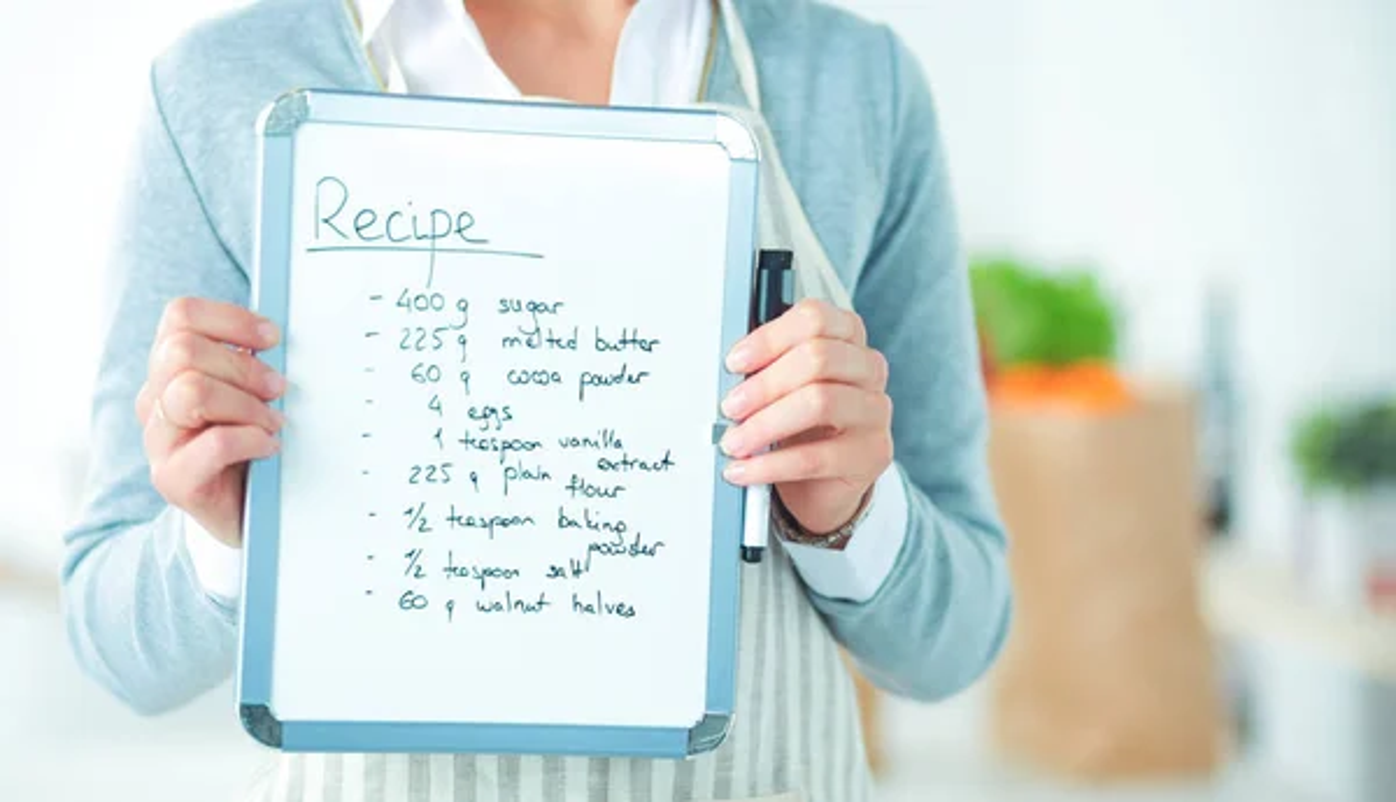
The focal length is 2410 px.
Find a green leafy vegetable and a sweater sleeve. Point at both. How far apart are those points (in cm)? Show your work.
Green leafy vegetable: pixel (1043, 314), depth ≈ 213.5 cm
Sweater sleeve: pixel (927, 428), depth ≈ 128.4 cm
Difference in the image plane ≈ 20.6 cm
Depth difference = 213.5 - 128.4 = 85.1 cm
Total distance = √(difference in the image plane² + depth difference²) = √(20.6² + 85.1²) = 87.6 cm
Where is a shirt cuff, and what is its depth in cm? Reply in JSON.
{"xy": [862, 547], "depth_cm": 120.4}
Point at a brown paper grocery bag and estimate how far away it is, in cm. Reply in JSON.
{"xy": [1104, 591], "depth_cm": 206.2}
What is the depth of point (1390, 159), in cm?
250.2
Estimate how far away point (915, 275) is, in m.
1.282
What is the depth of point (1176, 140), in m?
2.722
